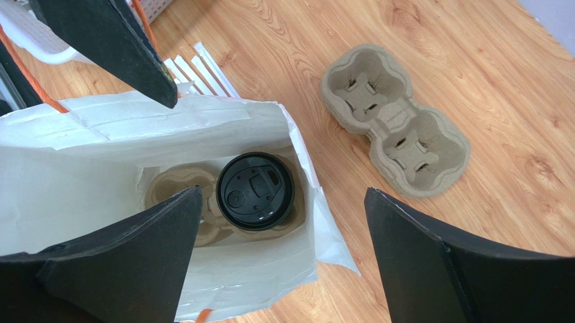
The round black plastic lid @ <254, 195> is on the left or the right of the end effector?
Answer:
Left
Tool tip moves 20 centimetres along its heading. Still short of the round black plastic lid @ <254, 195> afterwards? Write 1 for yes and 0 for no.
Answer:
0
